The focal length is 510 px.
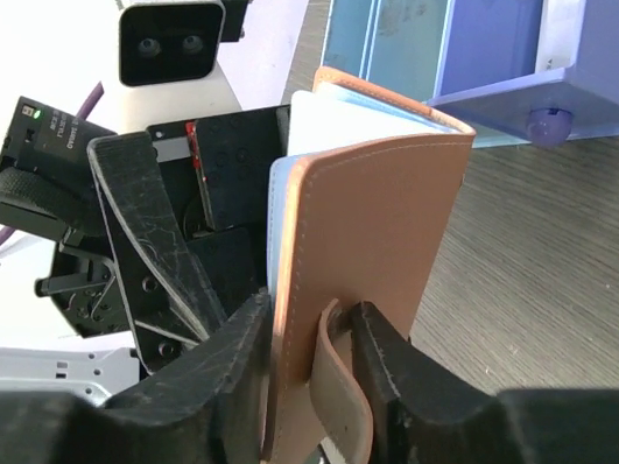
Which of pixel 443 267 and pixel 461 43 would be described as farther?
pixel 443 267

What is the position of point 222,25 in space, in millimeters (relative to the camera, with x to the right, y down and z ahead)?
(-36, -84, 209)

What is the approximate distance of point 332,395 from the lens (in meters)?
0.114

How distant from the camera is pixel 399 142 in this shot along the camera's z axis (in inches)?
4.69

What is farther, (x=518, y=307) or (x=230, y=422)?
(x=518, y=307)

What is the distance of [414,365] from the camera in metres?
0.090

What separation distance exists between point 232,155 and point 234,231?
33 millimetres

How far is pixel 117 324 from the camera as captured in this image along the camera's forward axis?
1.083 ft

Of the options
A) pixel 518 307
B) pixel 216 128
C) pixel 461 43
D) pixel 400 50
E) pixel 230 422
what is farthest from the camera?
pixel 400 50

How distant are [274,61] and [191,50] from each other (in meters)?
0.512

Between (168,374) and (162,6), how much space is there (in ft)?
0.498

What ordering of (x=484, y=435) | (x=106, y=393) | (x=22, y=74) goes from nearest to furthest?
(x=484, y=435) < (x=106, y=393) < (x=22, y=74)

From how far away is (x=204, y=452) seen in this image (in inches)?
2.28

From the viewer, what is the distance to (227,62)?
2.248 ft

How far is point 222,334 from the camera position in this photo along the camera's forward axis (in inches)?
4.30

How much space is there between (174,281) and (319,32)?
1.528 feet

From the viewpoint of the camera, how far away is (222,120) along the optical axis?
0.710 feet

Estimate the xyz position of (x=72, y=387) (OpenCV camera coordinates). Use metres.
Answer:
(-0.212, 0.140, 0.450)

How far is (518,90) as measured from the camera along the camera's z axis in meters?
0.193

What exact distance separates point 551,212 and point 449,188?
0.467 feet

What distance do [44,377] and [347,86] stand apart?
0.408m

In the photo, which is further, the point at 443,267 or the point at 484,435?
the point at 443,267

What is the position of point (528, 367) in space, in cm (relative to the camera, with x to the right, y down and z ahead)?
(11.4, 7.1, 25.6)
